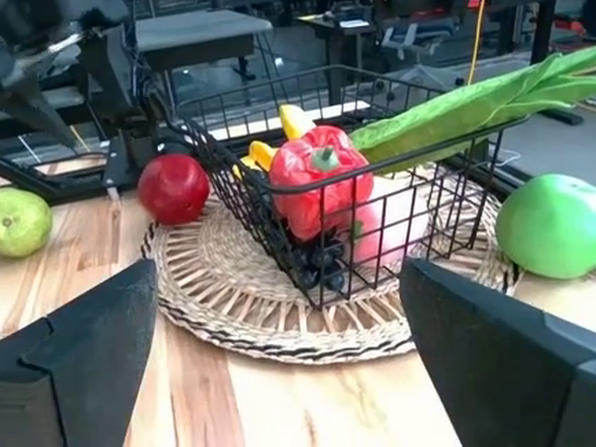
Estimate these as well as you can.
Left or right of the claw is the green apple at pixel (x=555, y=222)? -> Right.
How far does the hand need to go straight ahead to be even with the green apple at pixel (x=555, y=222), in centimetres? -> 21.0 cm.
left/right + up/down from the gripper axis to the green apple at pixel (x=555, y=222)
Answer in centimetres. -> 22.4 cm right, then 7.7 cm down.
